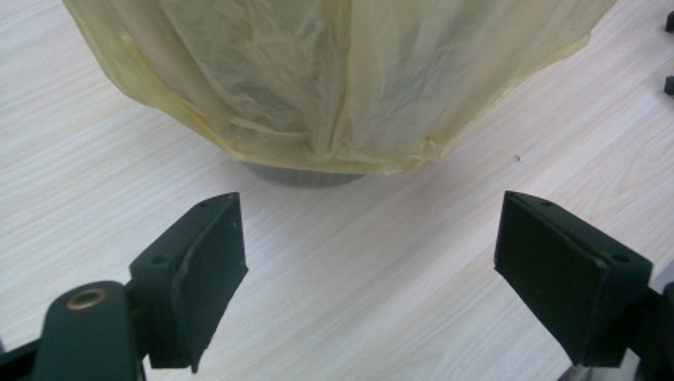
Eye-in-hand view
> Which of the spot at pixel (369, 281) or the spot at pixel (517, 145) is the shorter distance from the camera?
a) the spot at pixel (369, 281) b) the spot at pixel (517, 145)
a
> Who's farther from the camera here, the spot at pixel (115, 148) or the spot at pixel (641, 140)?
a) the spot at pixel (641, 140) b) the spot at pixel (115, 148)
a
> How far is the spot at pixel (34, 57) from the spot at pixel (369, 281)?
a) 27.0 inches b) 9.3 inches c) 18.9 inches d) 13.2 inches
d
